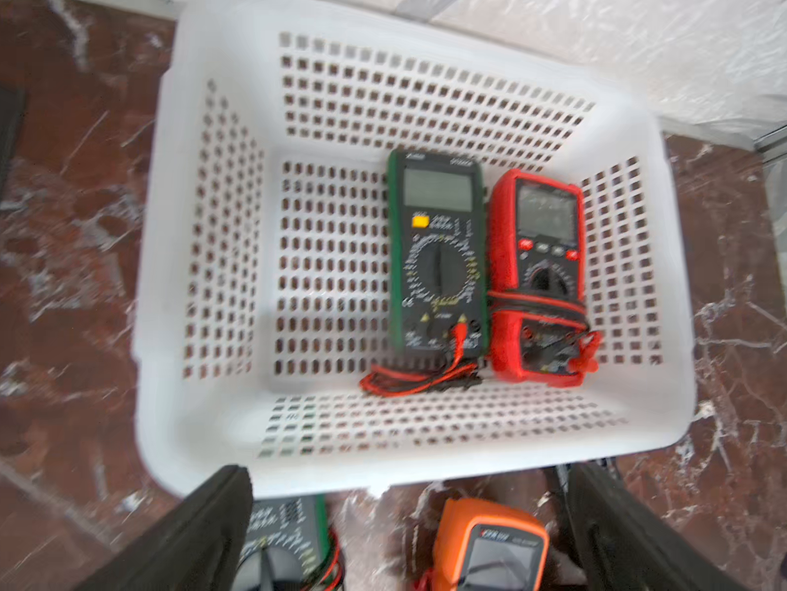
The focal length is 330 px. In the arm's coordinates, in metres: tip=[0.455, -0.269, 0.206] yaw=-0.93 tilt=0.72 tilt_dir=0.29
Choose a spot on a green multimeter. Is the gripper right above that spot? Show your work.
Green multimeter: pixel (437, 255)
Going straight down, the gripper lands at: (350, 415)
Gap right in the picture ≈ 0.071 m
Gap up in the picture ≈ 0.115 m
Picture right, in the arm's axes = (cos(yaw), sin(yaw)) = (cos(-0.93), sin(-0.93)) = (0.598, -0.802)
Picture up, in the arm's axes = (-sin(yaw), cos(yaw)) = (0.802, 0.598)
Move = gap right · picture right + gap up · picture up = 0.071 · (0.598, -0.802) + 0.115 · (0.802, 0.598) = (0.135, 0.012) m
Target = tip + move = (0.455, -0.269) + (0.135, 0.012) = (0.590, -0.257) m
Distance to move = √(0.135² + 0.012²) = 0.136 m
Lined up (within 0.02 m)? 0.136 ≥ 0.02, so no
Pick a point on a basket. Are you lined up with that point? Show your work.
Basket: pixel (414, 460)
Going straight down, the gripper lands at: (350, 415)
Gap right in the picture ≈ 0.029 m
Gap up in the picture ≈ -0.017 m
Picture right, in the arm's axes = (cos(yaw), sin(yaw)) = (cos(-0.93), sin(-0.93)) = (0.598, -0.802)
Picture up, in the arm's axes = (-sin(yaw), cos(yaw)) = (0.802, 0.598)
Move = gap right · picture right + gap up · picture up = 0.029 · (0.598, -0.802) + (-0.017) · (0.802, 0.598) = (0.004, -0.033) m
Target = tip + move = (0.455, -0.269) + (0.004, -0.033) = (0.459, -0.302) m
Distance to move = √(0.004² + (-0.033)²) = 0.033 m
Lined up (within 0.02 m)? 0.033 ≥ 0.02, so no
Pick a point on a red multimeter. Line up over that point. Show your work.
Red multimeter: pixel (539, 276)
Going straight down, the gripper lands at: (350, 415)
Gap right in the picture ≈ 0.152 m
Gap up in the picture ≈ 0.098 m
Picture right, in the arm's axes = (cos(yaw), sin(yaw)) = (cos(-0.93), sin(-0.93)) = (0.598, -0.802)
Picture up, in the arm's axes = (-sin(yaw), cos(yaw)) = (0.802, 0.598)
Move = gap right · picture right + gap up · picture up = 0.152 · (0.598, -0.802) + 0.098 · (0.802, 0.598) = (0.169, -0.063) m
Target = tip + move = (0.455, -0.269) + (0.169, -0.063) = (0.624, -0.332) m
Distance to move = √(0.169² + (-0.063)²) = 0.180 m
Lined up before moving (within 0.02 m)? 0.180 ≥ 0.02, so no
